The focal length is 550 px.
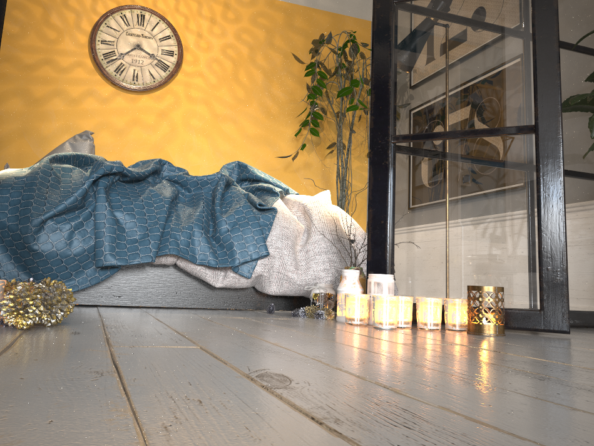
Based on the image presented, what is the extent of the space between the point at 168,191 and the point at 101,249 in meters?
0.41

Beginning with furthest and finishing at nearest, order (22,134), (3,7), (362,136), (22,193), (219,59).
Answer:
(362,136), (219,59), (22,134), (22,193), (3,7)

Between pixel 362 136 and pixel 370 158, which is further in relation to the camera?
pixel 362 136

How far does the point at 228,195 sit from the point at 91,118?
237cm

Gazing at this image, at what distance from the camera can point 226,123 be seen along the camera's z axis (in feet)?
15.1

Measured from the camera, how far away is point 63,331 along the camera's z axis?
1173 millimetres

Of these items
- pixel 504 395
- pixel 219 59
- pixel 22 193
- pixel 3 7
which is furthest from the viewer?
pixel 219 59

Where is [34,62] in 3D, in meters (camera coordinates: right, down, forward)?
(-1.99, -1.21, 4.11)

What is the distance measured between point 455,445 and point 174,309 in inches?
71.7

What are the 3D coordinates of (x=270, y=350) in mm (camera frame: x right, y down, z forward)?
(-48, 230, 1017)

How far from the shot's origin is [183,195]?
7.95 ft

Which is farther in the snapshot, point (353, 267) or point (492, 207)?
point (353, 267)

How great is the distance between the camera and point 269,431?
471mm

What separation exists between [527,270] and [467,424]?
138 cm

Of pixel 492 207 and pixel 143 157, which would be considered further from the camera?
pixel 143 157

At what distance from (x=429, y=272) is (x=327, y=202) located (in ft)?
2.44

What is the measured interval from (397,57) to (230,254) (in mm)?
985

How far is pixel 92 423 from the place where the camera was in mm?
460

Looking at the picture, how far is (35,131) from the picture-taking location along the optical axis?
4.07 m

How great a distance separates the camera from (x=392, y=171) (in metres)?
2.01

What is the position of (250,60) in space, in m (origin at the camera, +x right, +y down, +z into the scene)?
(-0.40, -1.41, 4.73)

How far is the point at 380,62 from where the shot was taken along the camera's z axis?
2.06 metres

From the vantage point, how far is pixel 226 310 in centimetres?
228
